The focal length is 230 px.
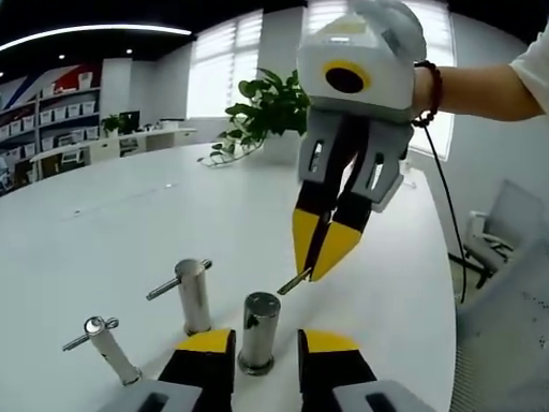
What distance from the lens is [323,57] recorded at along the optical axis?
0.344 feet

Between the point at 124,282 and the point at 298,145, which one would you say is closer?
the point at 124,282

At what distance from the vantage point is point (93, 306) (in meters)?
0.149

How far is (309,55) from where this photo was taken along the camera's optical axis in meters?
0.109

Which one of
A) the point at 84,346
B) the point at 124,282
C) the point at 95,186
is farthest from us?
the point at 95,186

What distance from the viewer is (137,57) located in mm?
3826

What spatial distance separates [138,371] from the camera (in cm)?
10.4

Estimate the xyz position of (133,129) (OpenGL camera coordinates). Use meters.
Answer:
(-2.219, 1.299, -2.985)

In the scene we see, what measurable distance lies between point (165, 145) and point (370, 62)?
3.665m

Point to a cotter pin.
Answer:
(293, 282)

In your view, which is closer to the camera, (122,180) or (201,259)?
(201,259)

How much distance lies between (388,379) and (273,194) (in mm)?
408

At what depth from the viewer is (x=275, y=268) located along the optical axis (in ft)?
0.814

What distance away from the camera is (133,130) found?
299.6cm

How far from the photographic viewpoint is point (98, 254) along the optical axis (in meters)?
0.222

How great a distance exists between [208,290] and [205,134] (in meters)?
3.901

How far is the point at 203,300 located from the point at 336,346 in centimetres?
9.7

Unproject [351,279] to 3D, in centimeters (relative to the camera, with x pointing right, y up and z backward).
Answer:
(9.0, -8.3, -24.2)
